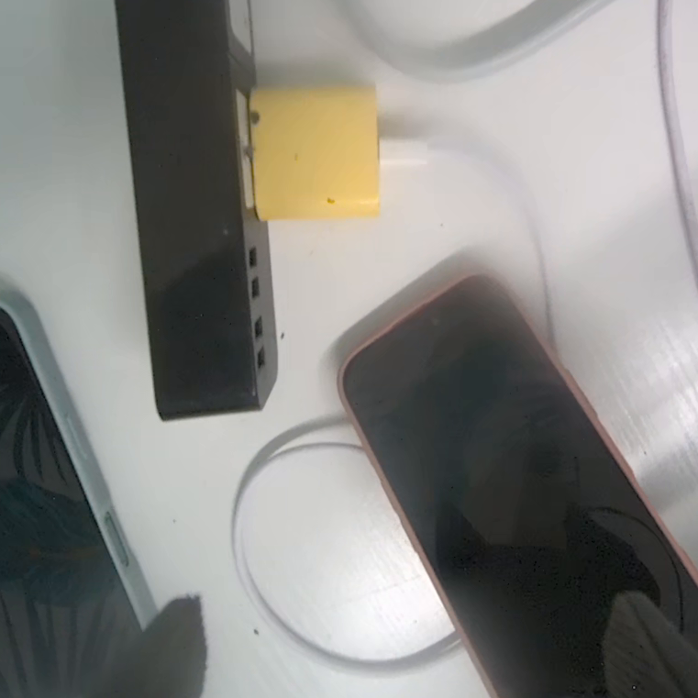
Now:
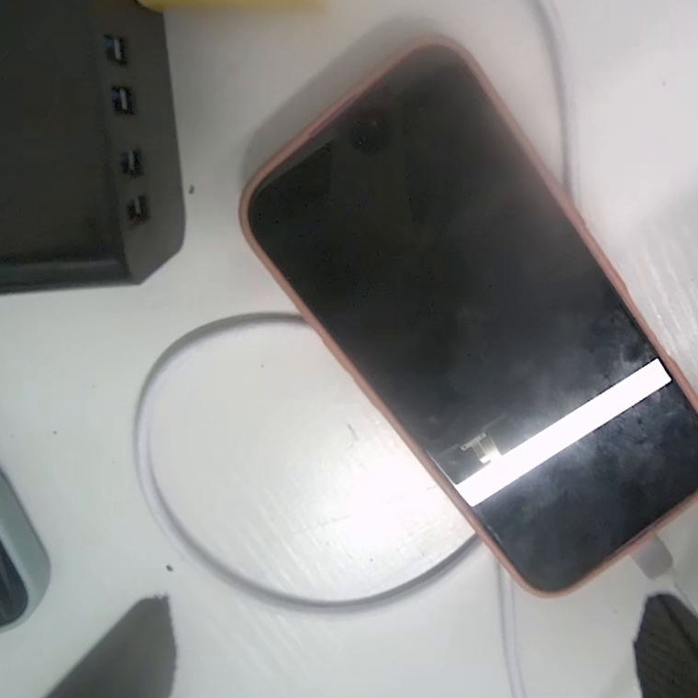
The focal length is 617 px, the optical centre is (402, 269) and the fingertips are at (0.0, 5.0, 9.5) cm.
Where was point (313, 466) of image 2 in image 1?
[368, 544]
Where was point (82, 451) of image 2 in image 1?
[194, 535]
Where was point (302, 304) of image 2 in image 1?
[367, 442]
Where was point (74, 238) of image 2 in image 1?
[225, 382]
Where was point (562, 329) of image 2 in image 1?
[551, 467]
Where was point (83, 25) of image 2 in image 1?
[239, 249]
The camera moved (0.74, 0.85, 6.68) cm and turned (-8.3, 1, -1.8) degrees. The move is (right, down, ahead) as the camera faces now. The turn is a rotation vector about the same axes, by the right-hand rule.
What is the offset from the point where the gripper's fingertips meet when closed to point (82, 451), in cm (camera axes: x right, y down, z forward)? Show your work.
Same point in image 1: (194, 535)
Lens distortion: small
With the camera's turn undone = (194, 535) rotated by (8.3, -1, 1.8) degrees = (186, 429)
Shift in x = 186 − 82 = 104 px
Pixels from centre = 186 − 402 = -216 px
Depth = (focal length × move right − pixels from centre × move ahead) ÷ shift = (617 × 0.74 − (-216) × 6.68) ÷ 104 = (456.58 − (-1442.88)) ÷ 104 = 1899.46 ÷ 104 = 18.3 cm
Right of the camera ≈ -9.5 cm
Down from the camera ≈ 5.1 cm
From the fingertips = (right, down, depth) − fingertips = (-9.5, 5.1, 18.3) − (0.0, 5.0, 9.5) = (-9.5, 0.1, 8.8) cm
Between the fingers? no
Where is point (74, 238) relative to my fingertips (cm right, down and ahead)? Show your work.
Same point in image 1: (225, 382)
Lens distortion: small
With the camera's turn undone = (225, 382) rotated by (8.3, -1, 1.8) degrees = (214, 286)
Shift in x = 214 − 74 = 140 px
Pixels from centre = 214 − 402 = -188 px
Depth = (focal length × move right − pixels from centre × move ahead) ÷ shift = (617 × 0.74 − (-188) × 6.68) ÷ 140 = (456.58 − (-1255.84)) ÷ 140 = 1712.42 ÷ 140 = 12.2 cm
Right of the camera = (x − centre x) × depth ÷ focal length = (74 − 402) × 12.2 ÷ 617 = -6.5 cm
Down from the camera = (y − centre y) × depth ÷ focal length = (238 − 269) × 12.2 ÷ 617 = -0.6 cm
From the fingertips = (right, down, depth) − fingertips = (-6.5, -0.6, 12.2) − (0.0, 5.0, 9.5) = (-6.5, -5.6, 2.7) cm
Between the fingers? no
